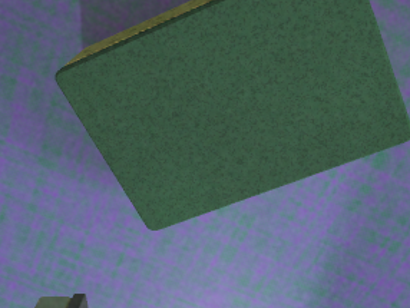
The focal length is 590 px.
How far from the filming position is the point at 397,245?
26.6cm

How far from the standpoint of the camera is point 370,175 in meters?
0.253

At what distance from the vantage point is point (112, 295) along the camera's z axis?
30.3 centimetres

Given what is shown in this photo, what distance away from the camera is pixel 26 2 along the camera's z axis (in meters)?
0.243

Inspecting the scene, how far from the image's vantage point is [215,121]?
0.218 m
